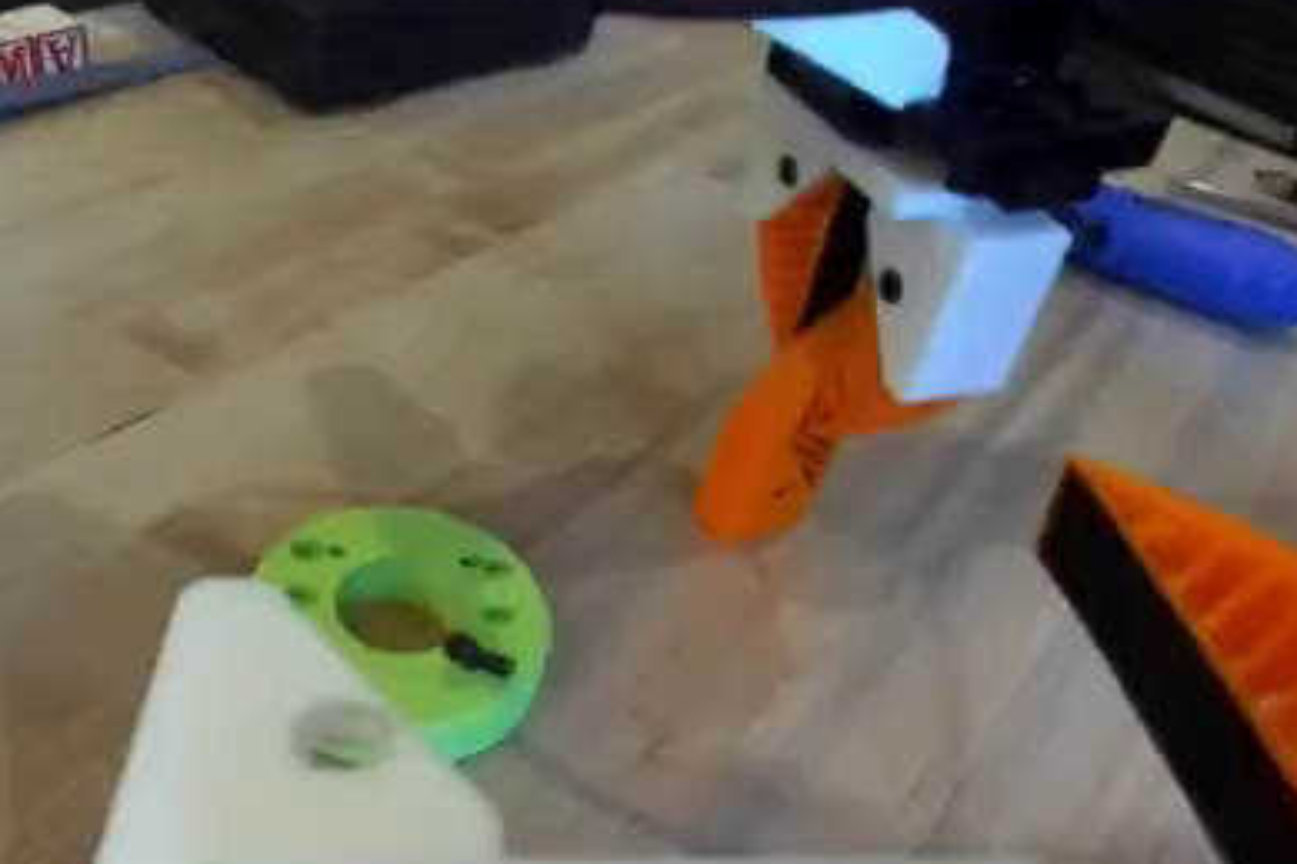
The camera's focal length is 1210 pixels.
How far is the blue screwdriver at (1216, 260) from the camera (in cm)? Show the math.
True span ≈ 4.7 cm
Opposite edges: (1199, 312), (1230, 220)
Apparent span = √((1230 − 1199)² + (312 − 220)²) = 97 px
Depth = focal length × true span ÷ apparent span = 1210 × 4.7 ÷ 97 = 58.6 cm
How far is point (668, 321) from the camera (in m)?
0.531
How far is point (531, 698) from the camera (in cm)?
34.1
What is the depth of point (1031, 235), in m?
0.314
